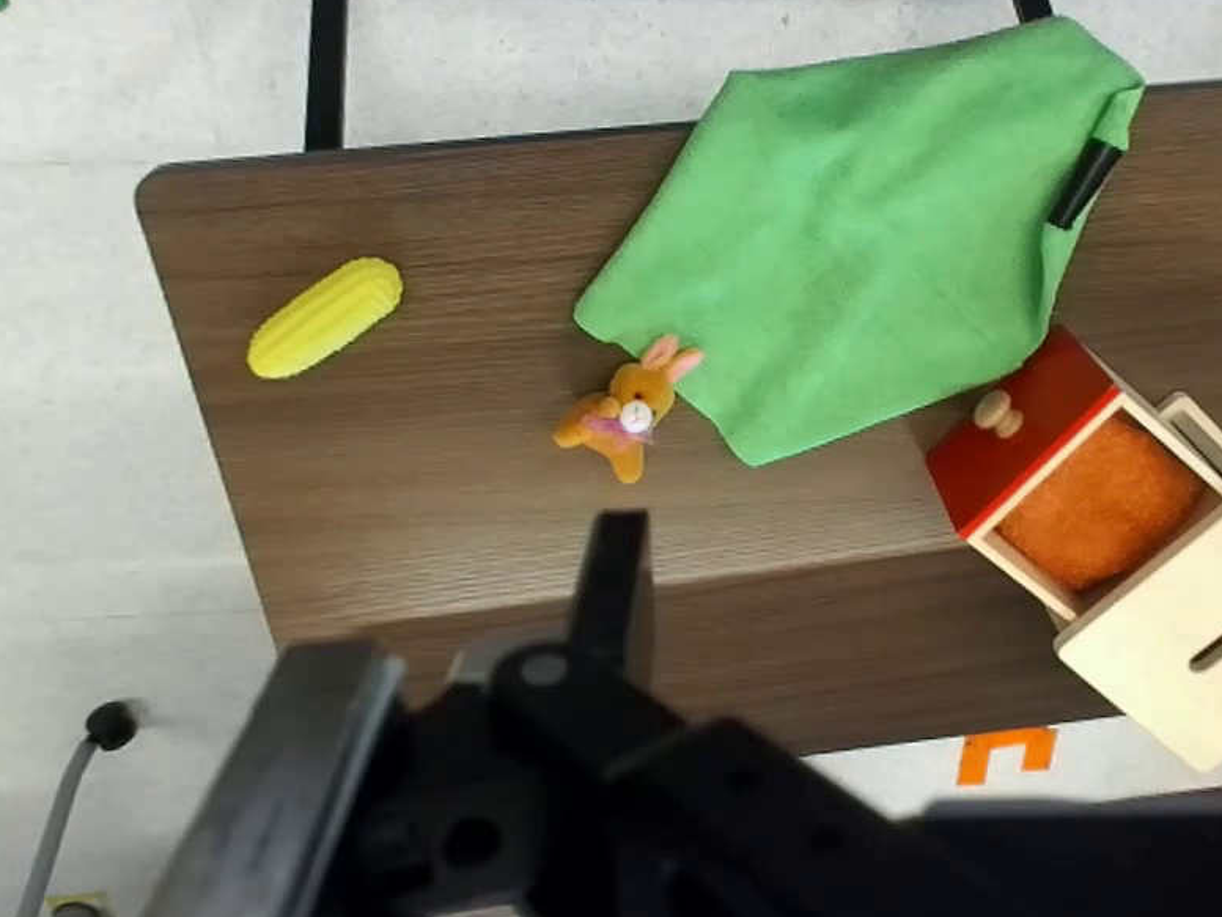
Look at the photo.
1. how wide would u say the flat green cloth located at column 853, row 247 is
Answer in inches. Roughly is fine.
8
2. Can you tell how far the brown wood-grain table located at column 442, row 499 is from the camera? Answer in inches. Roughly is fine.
26
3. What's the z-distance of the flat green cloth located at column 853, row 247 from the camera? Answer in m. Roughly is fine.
0.61
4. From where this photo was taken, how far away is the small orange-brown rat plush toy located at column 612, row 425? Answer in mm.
634
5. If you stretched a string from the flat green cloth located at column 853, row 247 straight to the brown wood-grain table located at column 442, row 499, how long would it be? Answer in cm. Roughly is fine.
28
